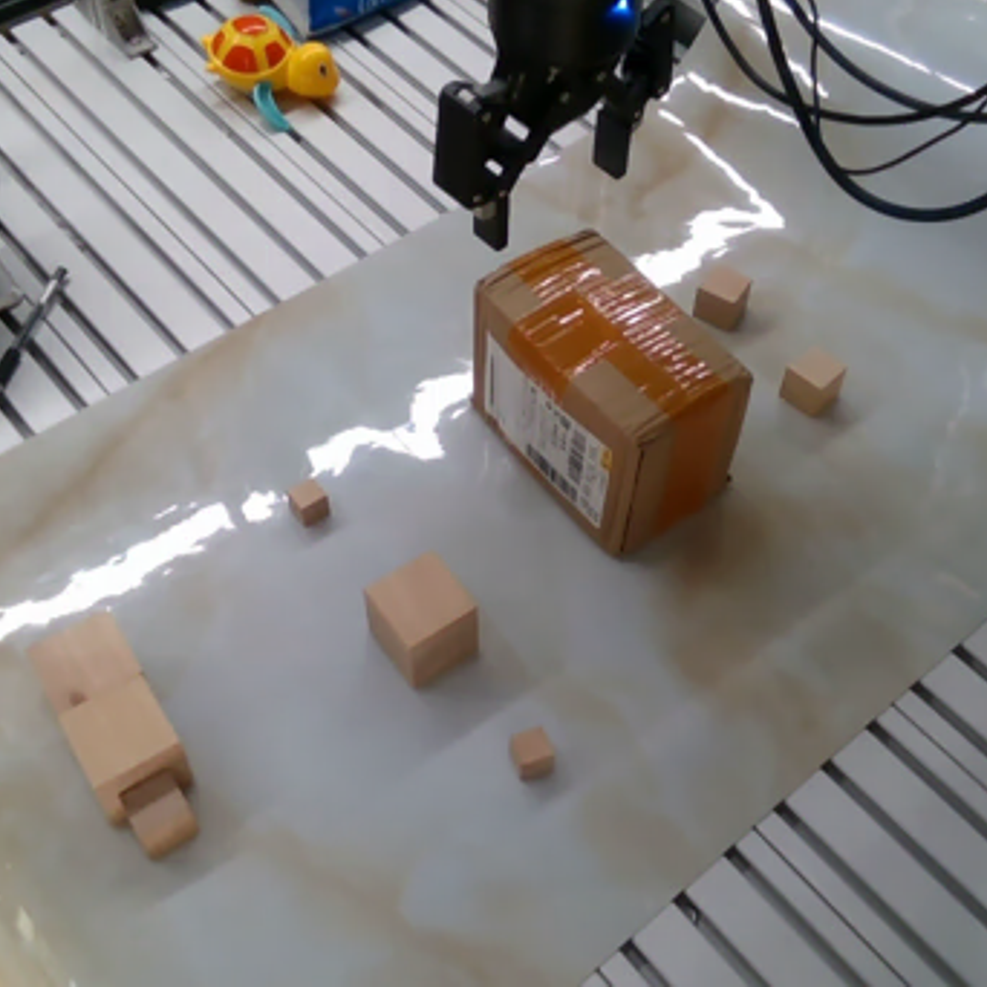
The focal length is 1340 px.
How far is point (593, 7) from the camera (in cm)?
61.0
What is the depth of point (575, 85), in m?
0.67
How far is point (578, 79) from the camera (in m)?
0.67
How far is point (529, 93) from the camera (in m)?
0.65
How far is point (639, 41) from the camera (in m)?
0.70
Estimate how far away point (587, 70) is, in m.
0.67
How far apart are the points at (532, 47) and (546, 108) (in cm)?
3.8
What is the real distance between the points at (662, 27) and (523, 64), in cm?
9.5
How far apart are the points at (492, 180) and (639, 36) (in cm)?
11.2
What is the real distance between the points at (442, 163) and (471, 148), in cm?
2.8
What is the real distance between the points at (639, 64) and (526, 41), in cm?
12.5
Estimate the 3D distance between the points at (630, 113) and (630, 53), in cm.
3.3
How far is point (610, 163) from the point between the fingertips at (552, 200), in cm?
4.3
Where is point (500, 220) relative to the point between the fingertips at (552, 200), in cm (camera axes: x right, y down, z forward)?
-2.8, 1.9, -4.0
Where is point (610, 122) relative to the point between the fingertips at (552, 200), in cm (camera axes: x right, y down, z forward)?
3.2, -4.2, -0.6
